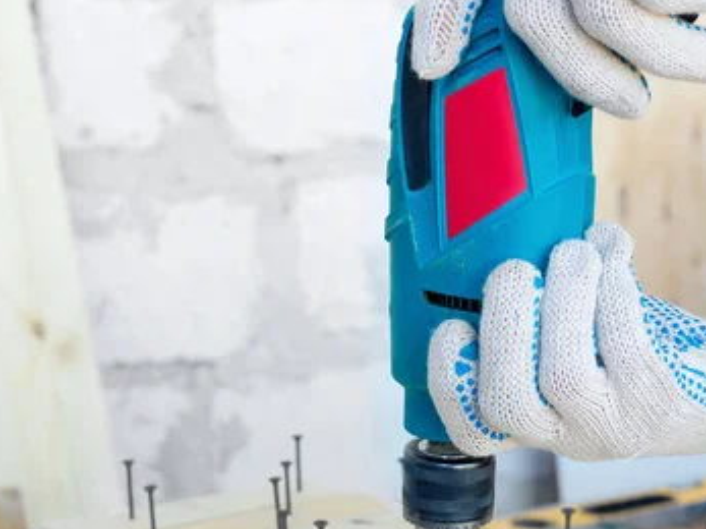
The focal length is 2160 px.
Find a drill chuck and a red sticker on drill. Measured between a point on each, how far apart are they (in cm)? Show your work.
Drill chuck: at (446, 503), depth ≈ 100.9 cm
Red sticker on drill: at (481, 151), depth ≈ 97.7 cm
Gap in the image plane ≈ 16.0 cm
Depth gap = 100.9 - 97.7 = 3.2 cm
Total distance = √(gap in the image plane² + depth gap²) = √(16.0² + 3.2²) = 16.3 cm
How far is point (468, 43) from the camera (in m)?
0.974
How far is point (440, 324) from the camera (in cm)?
99.9
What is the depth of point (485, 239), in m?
0.983
